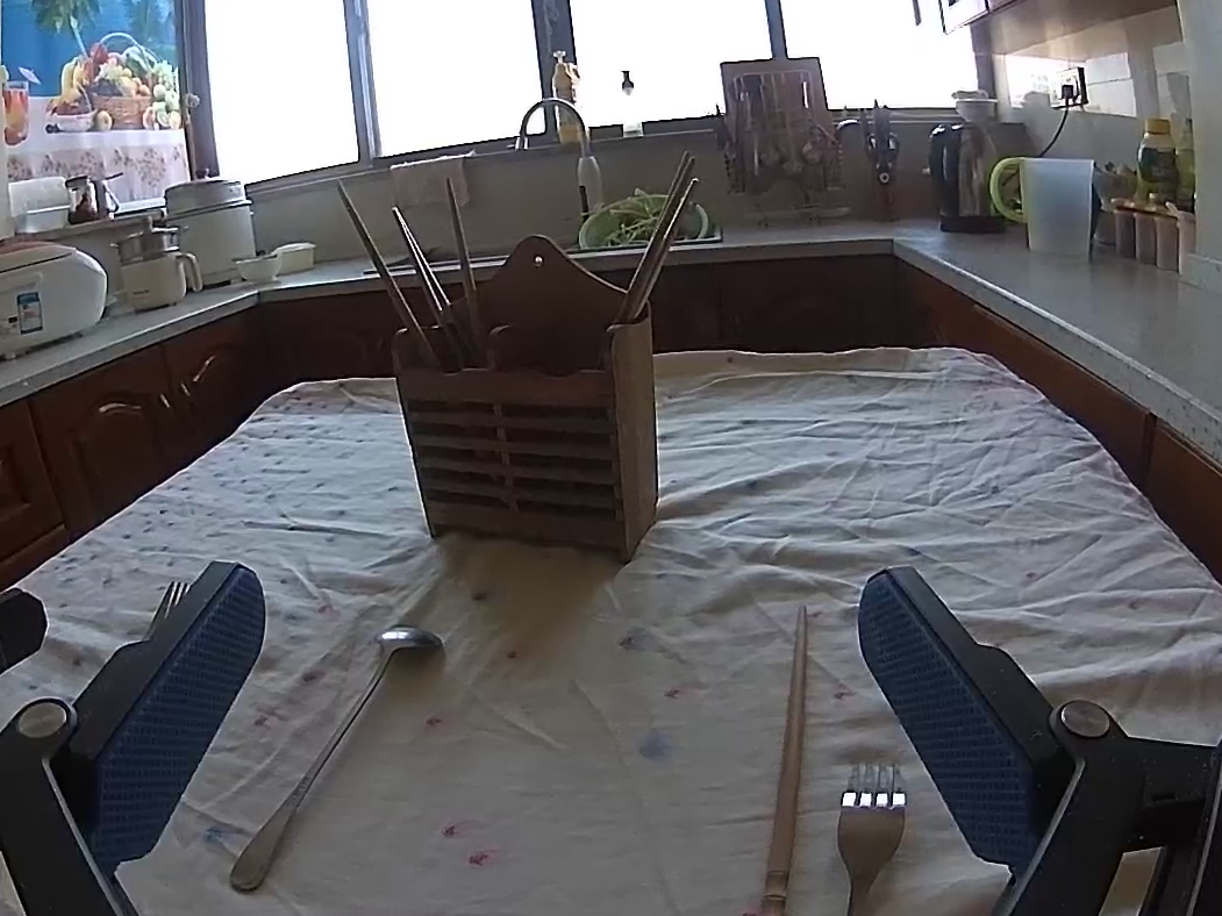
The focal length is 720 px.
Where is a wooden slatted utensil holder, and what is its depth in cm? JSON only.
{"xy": [538, 445], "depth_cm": 41.5}
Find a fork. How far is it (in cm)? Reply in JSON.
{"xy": [874, 792], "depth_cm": 20.8}
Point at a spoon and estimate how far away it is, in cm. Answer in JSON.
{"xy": [402, 639], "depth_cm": 33.9}
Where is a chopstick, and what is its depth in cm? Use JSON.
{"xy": [402, 309], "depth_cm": 44.8}
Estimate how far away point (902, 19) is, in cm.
172.7
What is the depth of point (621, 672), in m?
0.312
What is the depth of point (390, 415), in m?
0.732
